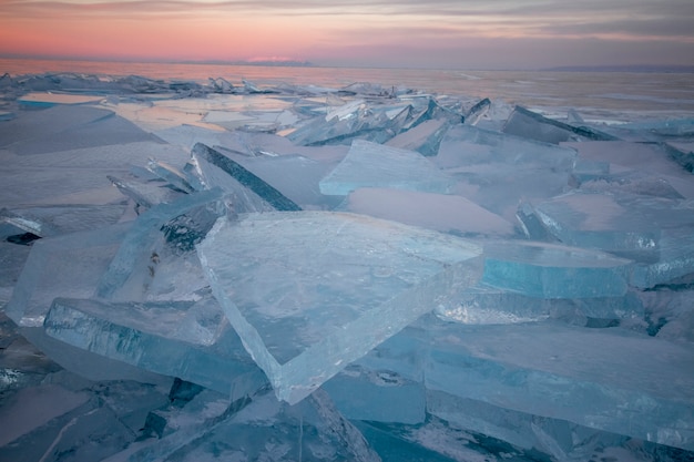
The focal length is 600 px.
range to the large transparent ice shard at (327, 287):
80.5 inches
